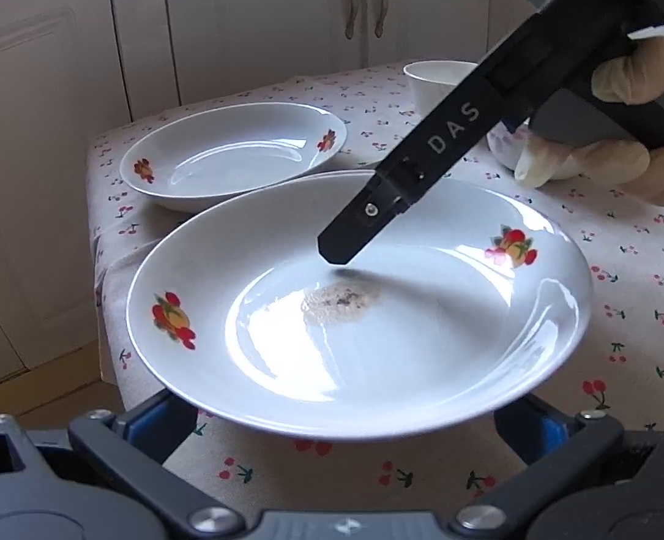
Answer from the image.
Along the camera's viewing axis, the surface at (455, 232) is 8 in out.
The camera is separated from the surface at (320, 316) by 7 in.
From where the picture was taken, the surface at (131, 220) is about 12 in away.
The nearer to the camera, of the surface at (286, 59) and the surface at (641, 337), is the surface at (641, 337).
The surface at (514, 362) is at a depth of 5 in.
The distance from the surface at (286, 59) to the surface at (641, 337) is 29 in.
